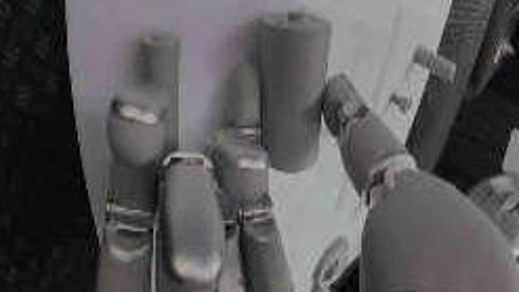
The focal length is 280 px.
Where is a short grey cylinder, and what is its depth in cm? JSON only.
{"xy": [293, 47], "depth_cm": 11.6}
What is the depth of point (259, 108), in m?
0.14
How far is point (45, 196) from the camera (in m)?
0.09
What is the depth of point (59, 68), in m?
0.08
